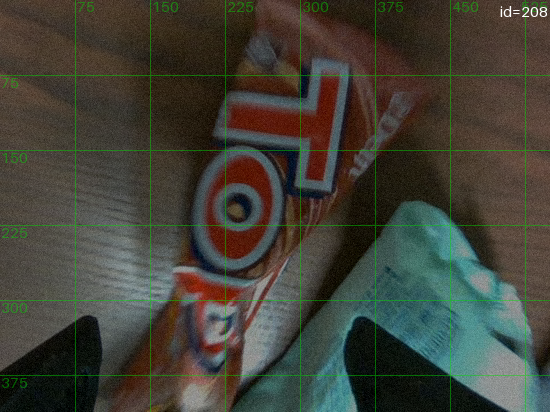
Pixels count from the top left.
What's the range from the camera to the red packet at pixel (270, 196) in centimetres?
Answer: 9.6
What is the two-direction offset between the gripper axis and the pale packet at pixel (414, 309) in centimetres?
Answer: right 5.1, up 0.7
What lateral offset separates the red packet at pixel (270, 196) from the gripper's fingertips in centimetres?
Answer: right 1.4
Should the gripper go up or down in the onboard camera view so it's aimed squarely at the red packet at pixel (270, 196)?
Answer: up
